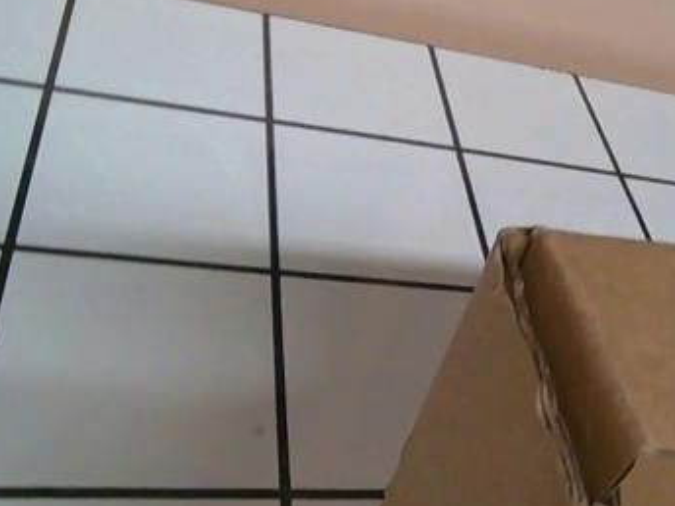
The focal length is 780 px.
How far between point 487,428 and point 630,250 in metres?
0.037

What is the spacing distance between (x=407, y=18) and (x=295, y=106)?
0.386ft

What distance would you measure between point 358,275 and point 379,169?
75 millimetres

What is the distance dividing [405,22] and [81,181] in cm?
23.2

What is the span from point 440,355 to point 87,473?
139mm

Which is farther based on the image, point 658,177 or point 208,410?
point 658,177

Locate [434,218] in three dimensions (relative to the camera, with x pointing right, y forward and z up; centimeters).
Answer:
(4.7, 37.1, 1.6)

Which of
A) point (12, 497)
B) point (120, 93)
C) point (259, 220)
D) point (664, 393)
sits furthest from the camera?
point (120, 93)

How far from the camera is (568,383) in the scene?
10.3 centimetres

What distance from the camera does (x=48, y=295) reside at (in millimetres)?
294

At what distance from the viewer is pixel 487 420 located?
120 mm

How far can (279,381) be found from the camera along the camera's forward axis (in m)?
0.288

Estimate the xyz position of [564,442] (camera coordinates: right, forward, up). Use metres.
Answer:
(0.030, 0.100, -0.025)

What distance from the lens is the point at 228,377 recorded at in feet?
0.933

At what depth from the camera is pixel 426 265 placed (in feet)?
1.143

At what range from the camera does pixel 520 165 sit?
41.7 centimetres

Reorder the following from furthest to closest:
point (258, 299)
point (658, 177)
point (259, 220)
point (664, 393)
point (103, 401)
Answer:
point (658, 177), point (259, 220), point (258, 299), point (103, 401), point (664, 393)

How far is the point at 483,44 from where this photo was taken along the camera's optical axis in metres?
0.493

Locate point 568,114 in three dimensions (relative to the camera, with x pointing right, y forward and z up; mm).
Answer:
(140, 466, 84)

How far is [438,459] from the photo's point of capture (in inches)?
5.51

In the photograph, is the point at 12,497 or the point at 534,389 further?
the point at 12,497

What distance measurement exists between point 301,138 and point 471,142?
0.096 meters
